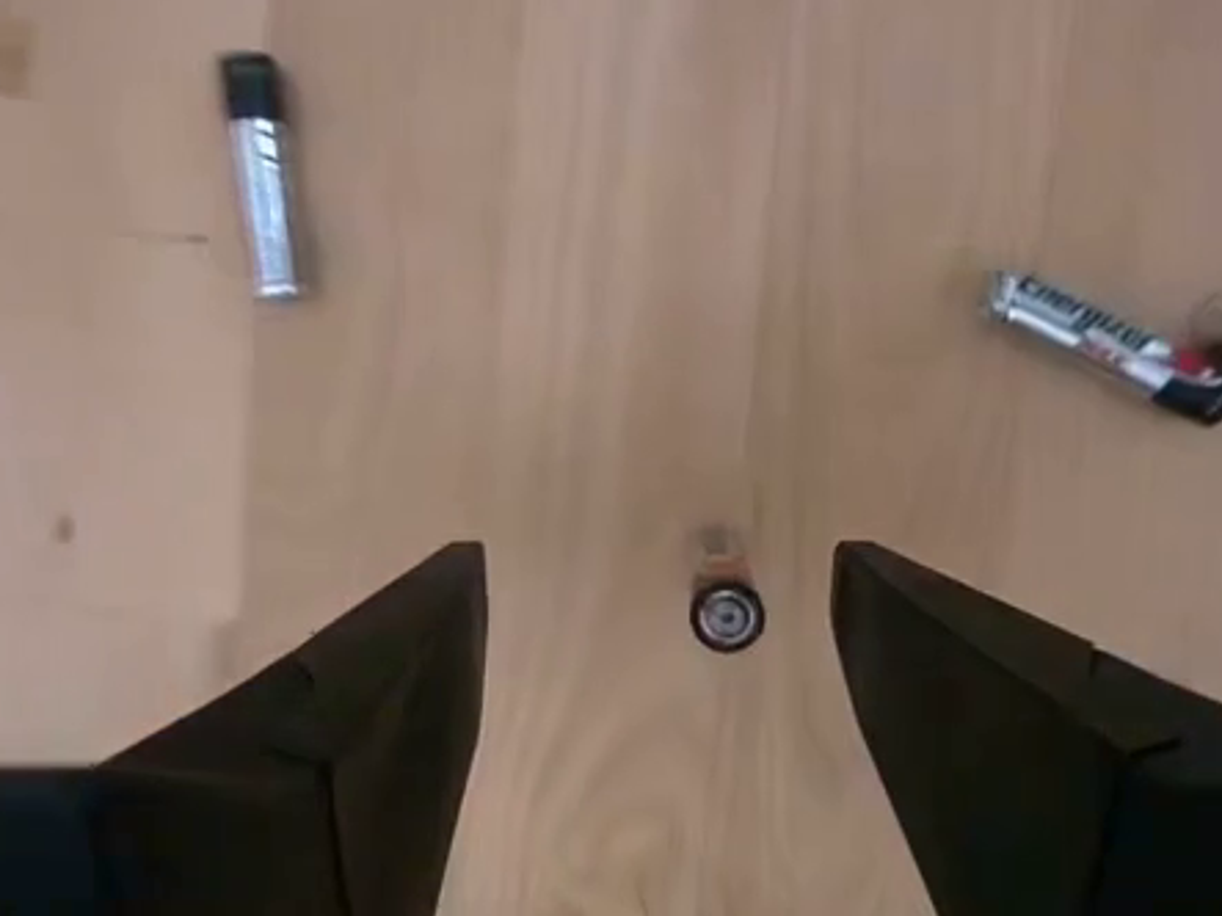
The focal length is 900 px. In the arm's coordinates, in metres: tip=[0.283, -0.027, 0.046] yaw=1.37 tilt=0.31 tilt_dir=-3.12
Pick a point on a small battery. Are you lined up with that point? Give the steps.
Small battery: at (1190, 384)
Going straight down, the gripper lands at: (664, 526)
Error right in the image ≈ 0.085 m
Error up in the image ≈ 0.025 m
Image right, in the arm's axes = (cos(yaw), sin(yaw)) = (cos(1.37), sin(1.37)) = (0.199, 0.980)
Image up, in the arm's axes = (-sin(yaw), cos(yaw)) = (-0.980, 0.199)
Move = error right × image right + error up × image up = 0.085 × (0.199, 0.980) + 0.025 × (-0.980, 0.199) = (-0.008, 0.088) m
New position = tip + move = (0.283, -0.027) + (-0.008, 0.088) = (0.275, 0.061) m
Distance to move = √((-0.008)² + 0.088²) = 0.088 m
Lined up (within 0.02 m)? 0.088 ≥ 0.02, so no
